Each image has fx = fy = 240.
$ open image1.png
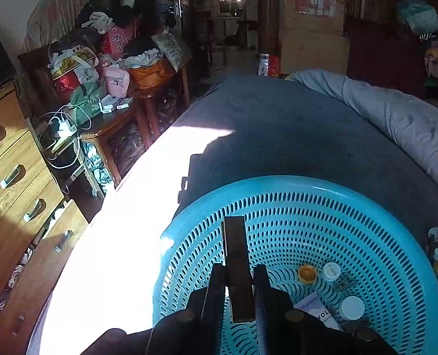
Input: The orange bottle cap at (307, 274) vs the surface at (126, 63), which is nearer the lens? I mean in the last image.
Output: the orange bottle cap at (307, 274)
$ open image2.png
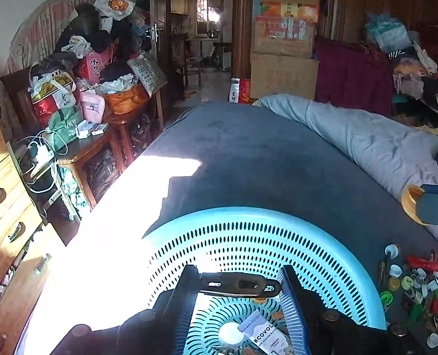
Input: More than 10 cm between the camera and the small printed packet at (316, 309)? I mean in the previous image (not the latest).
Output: yes
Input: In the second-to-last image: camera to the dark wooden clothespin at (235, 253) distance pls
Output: 12.6 cm
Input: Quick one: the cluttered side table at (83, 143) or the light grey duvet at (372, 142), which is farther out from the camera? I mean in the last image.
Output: the cluttered side table
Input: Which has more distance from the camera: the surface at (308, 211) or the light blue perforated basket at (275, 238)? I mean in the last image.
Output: the surface at (308, 211)
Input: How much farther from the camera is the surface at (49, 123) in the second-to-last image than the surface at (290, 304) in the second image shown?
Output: 81.3 cm
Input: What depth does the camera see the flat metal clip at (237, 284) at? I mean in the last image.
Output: 10.6 cm
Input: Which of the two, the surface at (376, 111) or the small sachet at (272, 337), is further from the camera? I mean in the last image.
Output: the surface at (376, 111)
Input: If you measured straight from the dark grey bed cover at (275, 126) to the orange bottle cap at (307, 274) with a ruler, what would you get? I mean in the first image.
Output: 47.8 cm
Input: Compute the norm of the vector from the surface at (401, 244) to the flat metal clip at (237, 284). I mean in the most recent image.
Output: 55.4 cm
